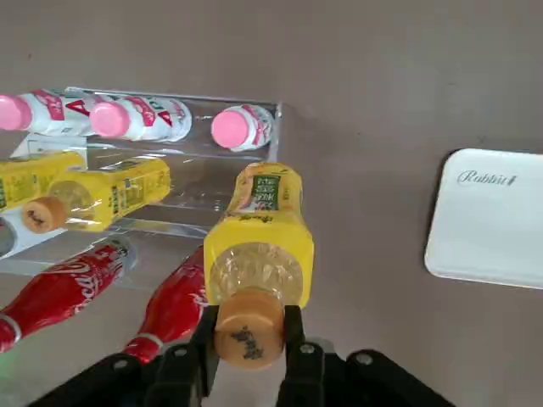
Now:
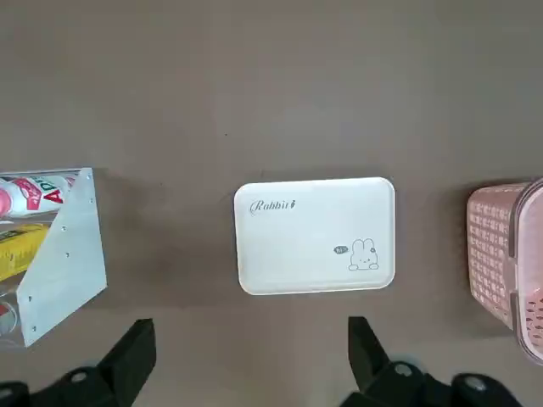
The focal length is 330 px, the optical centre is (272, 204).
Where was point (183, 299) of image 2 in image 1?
[353, 266]
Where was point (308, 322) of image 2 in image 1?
[488, 315]
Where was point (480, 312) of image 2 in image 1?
out of view
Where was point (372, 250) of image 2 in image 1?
out of view
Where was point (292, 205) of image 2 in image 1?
[510, 182]
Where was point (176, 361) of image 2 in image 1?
[328, 328]
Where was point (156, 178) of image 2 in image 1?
[355, 125]
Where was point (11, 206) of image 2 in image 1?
[248, 136]
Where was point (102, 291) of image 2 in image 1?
hidden
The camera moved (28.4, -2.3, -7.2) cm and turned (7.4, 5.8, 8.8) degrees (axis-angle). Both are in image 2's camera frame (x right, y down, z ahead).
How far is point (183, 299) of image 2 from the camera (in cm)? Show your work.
Match in image 1: (353, 266)
Lens distortion: small
With the camera's turn undone = (353, 266) rotated by (-7.4, -5.8, -8.8) degrees = (332, 299)
Parallax in x = 332 - 183 = 149 px
Pixels from centre = 332 - 272 = 60 px
Depth = (focal length * move right - pixels from centre * move ahead) / parallax = (330 * 28.4 - 60 * (-7.2)) / 149 = (9372 - (-432)) / 149 = 9804 / 149 = 65.8 cm
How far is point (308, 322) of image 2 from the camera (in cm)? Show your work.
Match in image 1: (488, 315)
Lens distortion: small
With the camera's turn undone = (488, 315) rotated by (-7.4, -5.8, -8.8) degrees = (469, 324)
Parallax in x = 469 - 308 = 161 px
Pixels from centre = 469 - 272 = 197 px
Depth = (focal length * move right - pixels from centre * move ahead) / parallax = (330 * 28.4 - 197 * (-7.2)) / 161 = (9372 - (-1418.4)) / 161 = 10790.4 / 161 = 67.0 cm
